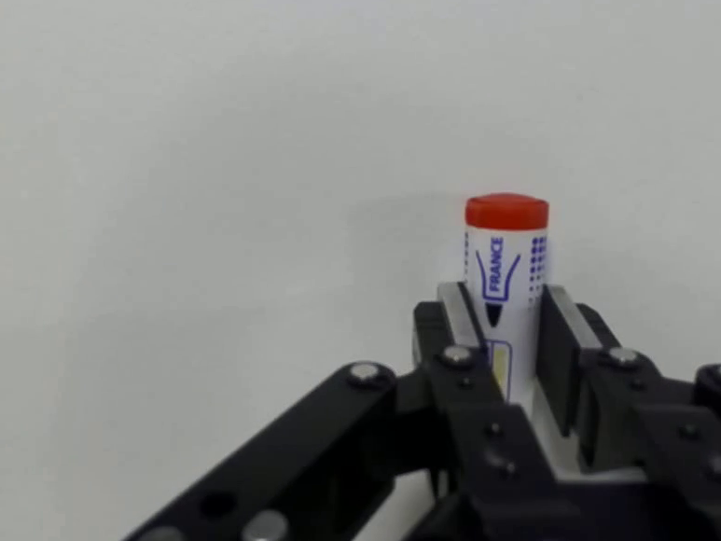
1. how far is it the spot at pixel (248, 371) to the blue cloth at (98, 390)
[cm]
can't see any blue cloth
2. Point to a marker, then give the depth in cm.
(503, 260), 15.8 cm
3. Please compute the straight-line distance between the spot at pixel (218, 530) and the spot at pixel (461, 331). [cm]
7.2 cm
